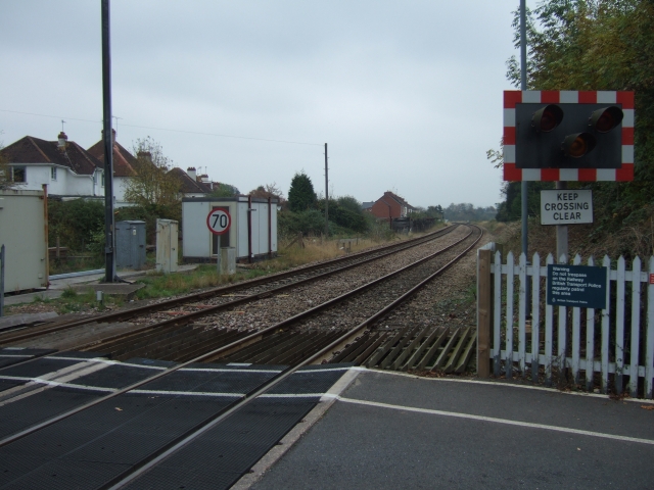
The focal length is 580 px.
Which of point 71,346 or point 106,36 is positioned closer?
point 71,346

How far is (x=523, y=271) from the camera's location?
5.63 meters

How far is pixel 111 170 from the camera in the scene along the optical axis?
46.8 ft

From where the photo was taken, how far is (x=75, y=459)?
12.8ft

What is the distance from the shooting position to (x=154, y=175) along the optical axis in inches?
1202

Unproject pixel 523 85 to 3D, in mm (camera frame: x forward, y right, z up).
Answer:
(9898, 3351, 2724)

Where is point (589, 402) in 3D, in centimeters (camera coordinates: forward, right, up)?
(508, 229, -138)

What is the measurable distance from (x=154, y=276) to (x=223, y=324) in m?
8.08

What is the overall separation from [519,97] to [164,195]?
27119mm

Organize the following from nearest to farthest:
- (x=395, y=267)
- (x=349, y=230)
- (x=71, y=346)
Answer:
(x=71, y=346), (x=395, y=267), (x=349, y=230)

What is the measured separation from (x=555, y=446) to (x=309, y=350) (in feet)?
13.2

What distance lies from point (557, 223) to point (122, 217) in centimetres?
2575

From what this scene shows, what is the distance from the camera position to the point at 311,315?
1086 cm

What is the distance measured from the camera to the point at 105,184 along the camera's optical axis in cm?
1427

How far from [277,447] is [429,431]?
1168 mm

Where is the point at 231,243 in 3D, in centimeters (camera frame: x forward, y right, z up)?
(2128, -350, 6)

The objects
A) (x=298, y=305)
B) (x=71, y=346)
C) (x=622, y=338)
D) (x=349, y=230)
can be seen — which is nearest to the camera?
(x=622, y=338)

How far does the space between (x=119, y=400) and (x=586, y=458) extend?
3879mm

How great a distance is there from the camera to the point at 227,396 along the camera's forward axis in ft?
17.4

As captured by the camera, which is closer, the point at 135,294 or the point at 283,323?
the point at 283,323

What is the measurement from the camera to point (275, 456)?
392 centimetres

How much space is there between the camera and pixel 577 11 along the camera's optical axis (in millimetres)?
12945

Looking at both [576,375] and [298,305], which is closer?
[576,375]
